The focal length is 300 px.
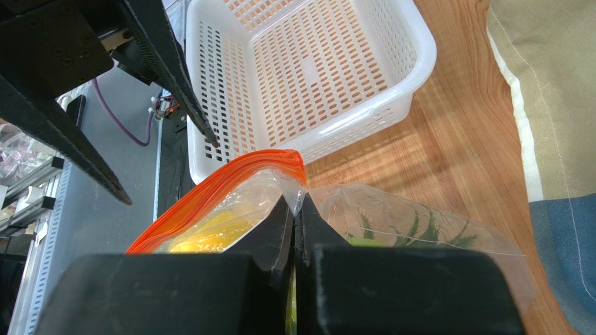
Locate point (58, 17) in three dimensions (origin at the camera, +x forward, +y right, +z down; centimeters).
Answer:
(14.0, -11.1, -7.0)

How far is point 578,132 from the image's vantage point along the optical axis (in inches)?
7.43

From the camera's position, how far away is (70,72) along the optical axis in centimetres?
16.4

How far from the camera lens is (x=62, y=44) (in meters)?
0.150

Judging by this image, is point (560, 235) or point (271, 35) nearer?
point (560, 235)

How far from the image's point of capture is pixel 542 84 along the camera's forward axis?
0.219 m

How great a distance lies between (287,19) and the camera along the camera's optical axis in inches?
19.16

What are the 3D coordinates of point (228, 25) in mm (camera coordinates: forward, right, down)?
(496, -108, -234)

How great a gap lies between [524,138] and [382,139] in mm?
138

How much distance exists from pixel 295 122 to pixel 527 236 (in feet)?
0.898

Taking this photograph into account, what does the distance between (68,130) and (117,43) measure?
0.075 meters

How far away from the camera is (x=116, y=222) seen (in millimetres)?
560

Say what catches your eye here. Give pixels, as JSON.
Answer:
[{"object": "orange zip strip", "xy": [231, 182]}]

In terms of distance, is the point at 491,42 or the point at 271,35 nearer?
the point at 491,42

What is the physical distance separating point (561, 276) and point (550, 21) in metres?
0.166

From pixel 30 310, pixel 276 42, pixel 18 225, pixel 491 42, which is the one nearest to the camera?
pixel 491 42

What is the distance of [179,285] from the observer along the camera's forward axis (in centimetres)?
3.2

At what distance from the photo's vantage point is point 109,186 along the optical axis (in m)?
0.143
